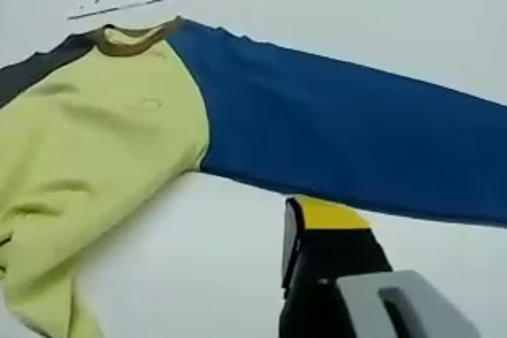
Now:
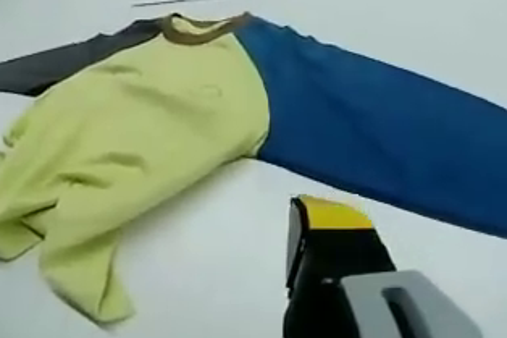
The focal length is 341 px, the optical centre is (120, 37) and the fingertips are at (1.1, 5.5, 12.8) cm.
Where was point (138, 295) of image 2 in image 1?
[104, 320]
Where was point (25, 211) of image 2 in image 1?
out of view
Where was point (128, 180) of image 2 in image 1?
[78, 206]
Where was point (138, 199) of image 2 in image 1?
[91, 224]
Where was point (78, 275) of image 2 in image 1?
[43, 306]
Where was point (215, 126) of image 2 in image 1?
[158, 141]
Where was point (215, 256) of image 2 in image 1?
[173, 274]
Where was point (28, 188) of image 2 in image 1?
out of view
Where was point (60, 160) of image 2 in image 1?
[11, 192]
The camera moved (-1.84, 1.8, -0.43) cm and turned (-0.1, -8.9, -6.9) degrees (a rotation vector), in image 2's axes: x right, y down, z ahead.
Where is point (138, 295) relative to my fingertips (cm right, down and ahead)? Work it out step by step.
In image 1: (104, 320)
Lens distortion: too large to triangulate
Depth by eye ≈ 17.6 cm
Right of the camera ≈ 1.1 cm
Down from the camera ≈ 16.8 cm
From the fingertips = (right, down, depth) − fingertips = (1.1, 16.8, 17.6) − (1.1, 5.5, 12.8) = (0.0, 11.3, 4.8) cm
Would closing now pinch that exact spot? no
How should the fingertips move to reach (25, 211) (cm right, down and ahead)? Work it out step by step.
In image 1: out of view, so can't triangulate
Depth by eye ≈ 26.0 cm
Right of the camera ≈ -8.3 cm
Down from the camera ≈ 15.1 cm
From the fingertips = (right, down, depth) − fingertips = (-8.3, 15.1, 26.0) − (1.1, 5.5, 12.8) = (-9.4, 9.6, 13.2) cm
Would closing now pinch that exact spot? no
